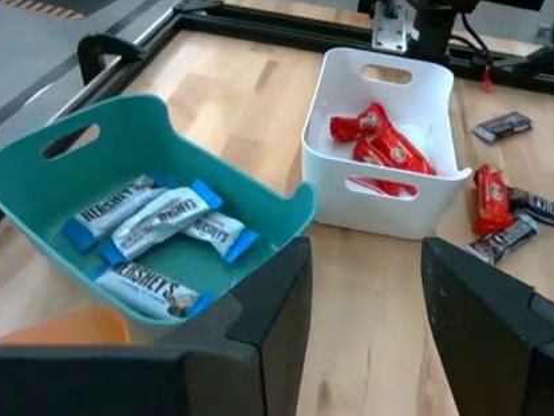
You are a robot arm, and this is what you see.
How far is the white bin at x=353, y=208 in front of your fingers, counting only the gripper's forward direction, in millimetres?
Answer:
236 millimetres more.
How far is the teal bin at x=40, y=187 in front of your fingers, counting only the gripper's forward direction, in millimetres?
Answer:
202 millimetres more.
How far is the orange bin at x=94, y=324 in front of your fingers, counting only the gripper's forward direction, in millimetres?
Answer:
92 millimetres more.
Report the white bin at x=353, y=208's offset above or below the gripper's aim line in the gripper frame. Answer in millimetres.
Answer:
In the end effector's frame, the vertical correction needed to align with the white bin at x=353, y=208 is 91 millimetres down.
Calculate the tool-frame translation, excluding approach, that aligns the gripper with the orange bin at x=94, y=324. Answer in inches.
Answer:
Move the gripper 5.3 inches left and 3.8 inches down.
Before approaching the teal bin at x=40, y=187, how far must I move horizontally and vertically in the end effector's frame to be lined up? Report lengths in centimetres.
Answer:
The alignment correction needed for the teal bin at x=40, y=187 in the gripper's frame is 22.6 centimetres left and 6.0 centimetres down.
